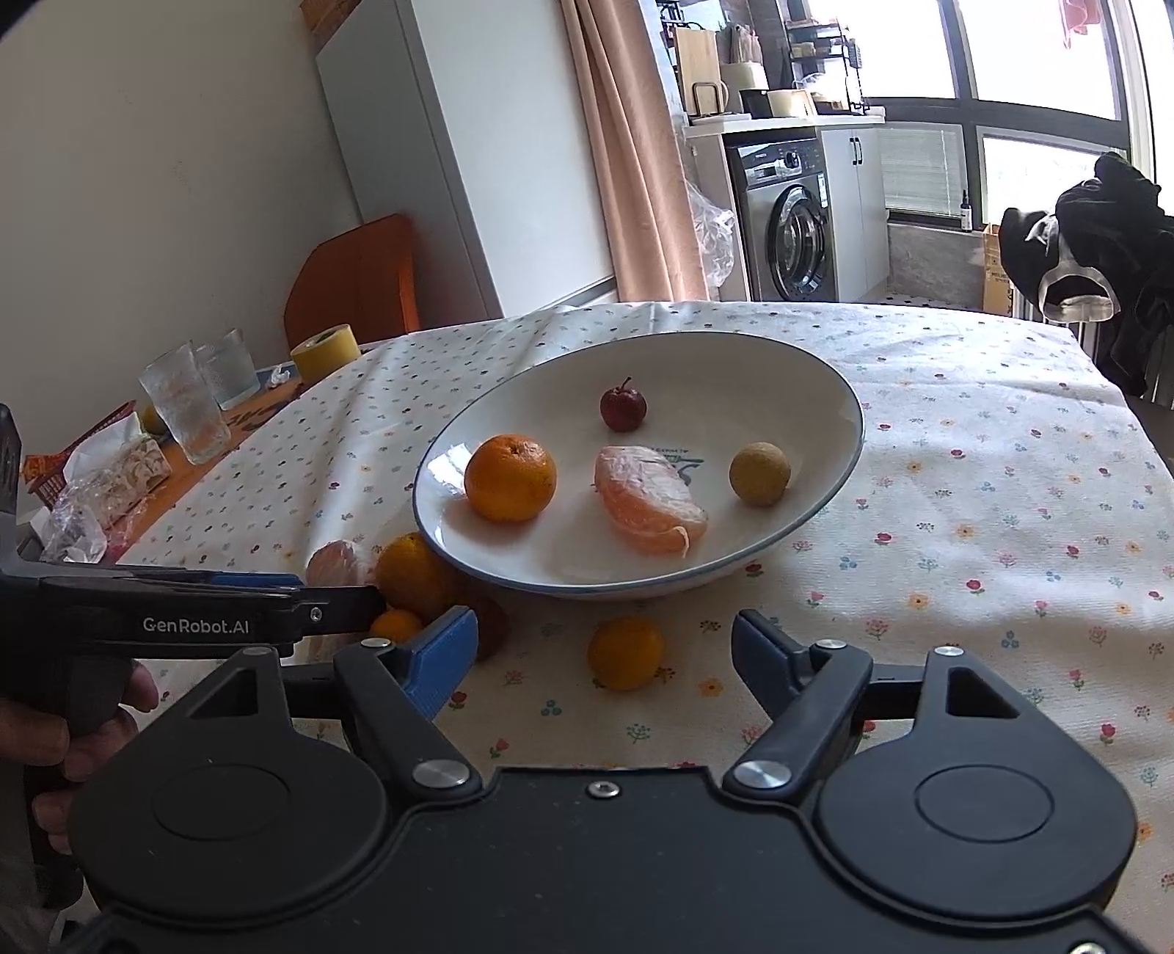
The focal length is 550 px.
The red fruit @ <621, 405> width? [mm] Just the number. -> 26
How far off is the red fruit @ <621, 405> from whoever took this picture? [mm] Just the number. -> 305
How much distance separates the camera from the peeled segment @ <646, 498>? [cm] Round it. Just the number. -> 22
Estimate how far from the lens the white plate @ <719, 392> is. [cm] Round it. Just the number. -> 30
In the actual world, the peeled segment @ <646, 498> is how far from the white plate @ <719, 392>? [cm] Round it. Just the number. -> 11
